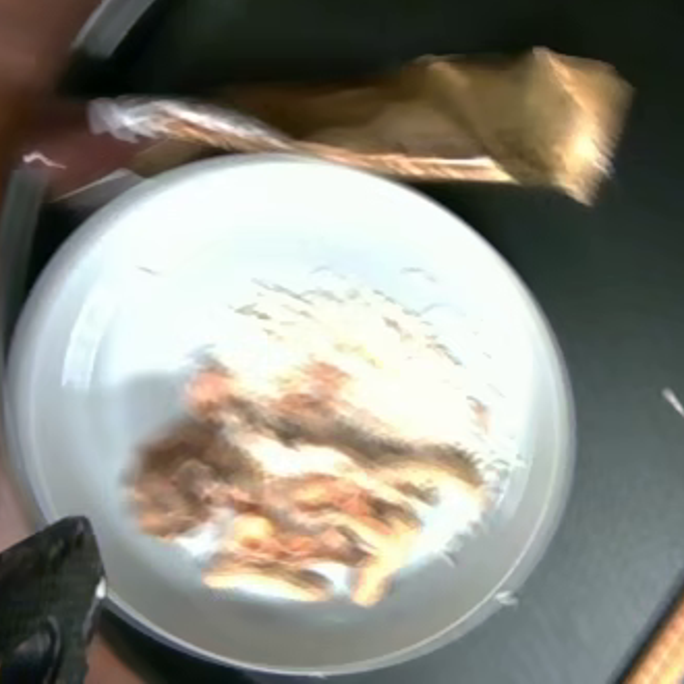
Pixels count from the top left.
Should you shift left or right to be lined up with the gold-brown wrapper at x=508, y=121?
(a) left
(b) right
b
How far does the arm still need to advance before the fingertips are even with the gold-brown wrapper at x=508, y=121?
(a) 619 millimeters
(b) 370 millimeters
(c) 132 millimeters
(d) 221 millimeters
c
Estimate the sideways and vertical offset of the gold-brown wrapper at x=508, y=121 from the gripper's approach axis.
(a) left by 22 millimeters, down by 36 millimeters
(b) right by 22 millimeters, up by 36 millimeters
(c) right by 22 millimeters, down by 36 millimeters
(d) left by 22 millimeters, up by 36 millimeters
b
